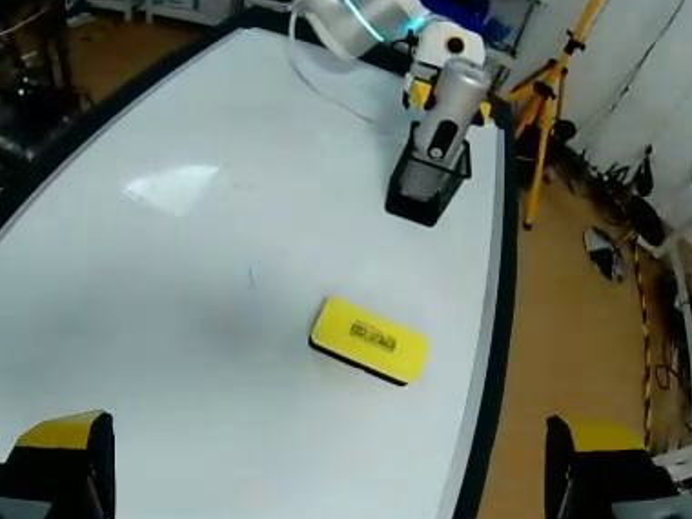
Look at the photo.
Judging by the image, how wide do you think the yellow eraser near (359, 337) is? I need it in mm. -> around 51 millimetres
